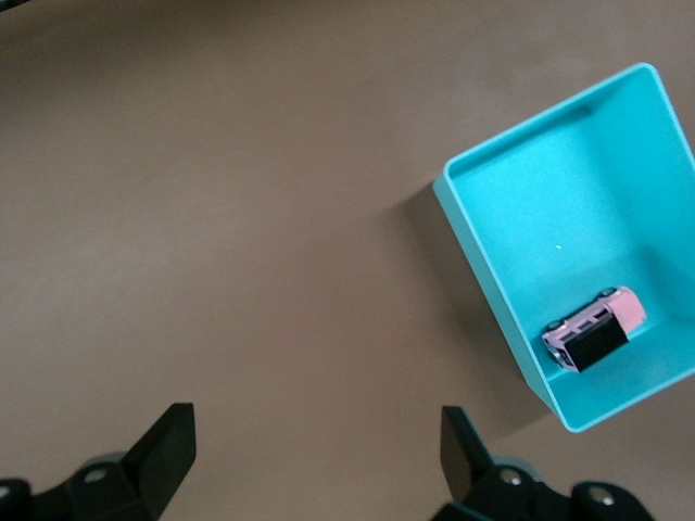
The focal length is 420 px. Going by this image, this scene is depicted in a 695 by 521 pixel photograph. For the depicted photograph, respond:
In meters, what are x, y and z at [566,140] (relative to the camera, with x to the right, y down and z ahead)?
(0.275, -0.155, 0.531)

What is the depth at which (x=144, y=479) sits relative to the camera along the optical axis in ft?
0.38

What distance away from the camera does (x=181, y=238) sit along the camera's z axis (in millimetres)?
518

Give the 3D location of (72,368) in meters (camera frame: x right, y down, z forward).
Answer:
(-0.348, 0.133, 0.522)

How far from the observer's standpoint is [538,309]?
54.3 cm

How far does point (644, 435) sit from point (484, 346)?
0.836 feet

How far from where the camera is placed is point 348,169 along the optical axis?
0.52 metres

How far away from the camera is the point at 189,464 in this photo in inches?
5.78

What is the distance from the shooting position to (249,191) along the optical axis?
51.8 centimetres

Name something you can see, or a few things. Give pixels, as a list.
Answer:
- bin (490, 262)

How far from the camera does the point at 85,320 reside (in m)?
0.52

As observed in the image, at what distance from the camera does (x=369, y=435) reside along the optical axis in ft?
1.78

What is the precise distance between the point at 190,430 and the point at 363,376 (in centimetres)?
40.8

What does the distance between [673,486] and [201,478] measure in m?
0.63

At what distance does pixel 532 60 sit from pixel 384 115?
0.657 ft
